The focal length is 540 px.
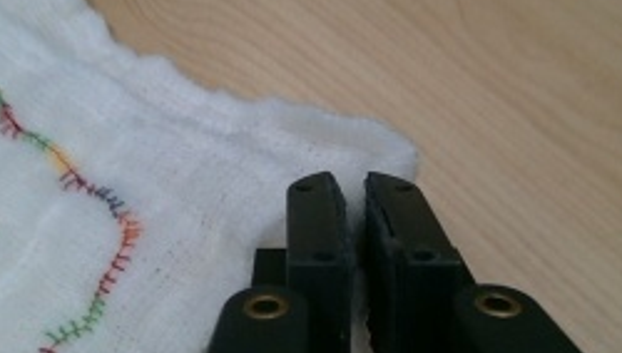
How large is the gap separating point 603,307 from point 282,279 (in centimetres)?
9.7

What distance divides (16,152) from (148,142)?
0.035 m

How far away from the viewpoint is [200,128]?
0.151m

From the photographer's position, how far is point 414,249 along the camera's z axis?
78mm

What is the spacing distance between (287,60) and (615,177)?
104 millimetres

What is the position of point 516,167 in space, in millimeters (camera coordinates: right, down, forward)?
(59, -2, 157)

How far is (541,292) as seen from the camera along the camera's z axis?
138 millimetres

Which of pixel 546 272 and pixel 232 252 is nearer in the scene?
pixel 232 252

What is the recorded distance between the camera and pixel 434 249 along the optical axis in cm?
7.8

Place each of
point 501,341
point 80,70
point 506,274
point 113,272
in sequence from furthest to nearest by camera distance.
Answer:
point 80,70, point 506,274, point 113,272, point 501,341

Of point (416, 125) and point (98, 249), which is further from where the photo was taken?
point (416, 125)

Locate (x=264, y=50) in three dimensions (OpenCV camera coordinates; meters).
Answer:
(-0.015, -0.041, 0.176)

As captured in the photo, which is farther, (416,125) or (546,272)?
(416,125)

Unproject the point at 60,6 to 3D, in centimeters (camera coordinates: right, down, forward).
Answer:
(-8.2, -5.6, 17.6)

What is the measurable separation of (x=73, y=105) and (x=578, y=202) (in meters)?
0.146

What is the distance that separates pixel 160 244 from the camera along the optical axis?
12.3 cm

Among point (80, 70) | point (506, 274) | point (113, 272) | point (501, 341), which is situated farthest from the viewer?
point (80, 70)

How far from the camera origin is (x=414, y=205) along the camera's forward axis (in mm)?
92

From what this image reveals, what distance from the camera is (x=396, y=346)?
0.252 ft

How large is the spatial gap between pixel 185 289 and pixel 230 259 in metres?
0.012

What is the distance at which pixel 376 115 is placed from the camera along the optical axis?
0.164 metres

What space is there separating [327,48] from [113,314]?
107 millimetres

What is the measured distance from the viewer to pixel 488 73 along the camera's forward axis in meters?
0.175
